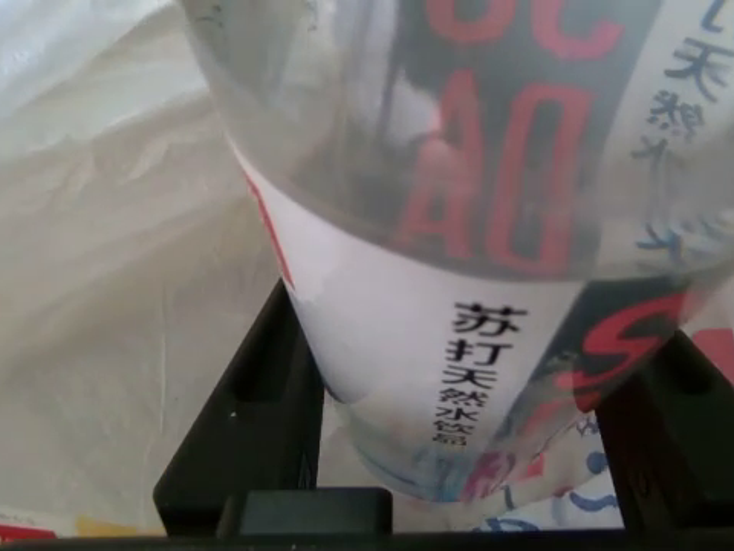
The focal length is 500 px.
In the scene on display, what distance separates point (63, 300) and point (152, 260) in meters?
0.033

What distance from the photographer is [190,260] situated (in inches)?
7.86

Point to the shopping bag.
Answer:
(54,276)

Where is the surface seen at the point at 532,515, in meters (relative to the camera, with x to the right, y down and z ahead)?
(0.057, 0.082, 0.167)

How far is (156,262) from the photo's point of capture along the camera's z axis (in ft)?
0.637

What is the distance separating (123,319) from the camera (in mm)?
194

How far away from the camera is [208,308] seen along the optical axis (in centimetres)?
20.3

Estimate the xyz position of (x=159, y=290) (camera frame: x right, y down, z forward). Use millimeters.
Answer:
(-79, 6, 197)

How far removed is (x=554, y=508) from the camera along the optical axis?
0.548 ft

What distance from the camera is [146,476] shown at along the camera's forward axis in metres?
0.183

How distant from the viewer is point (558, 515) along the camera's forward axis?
0.166m

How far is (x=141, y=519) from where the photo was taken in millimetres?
177

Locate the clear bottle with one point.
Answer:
(450, 262)
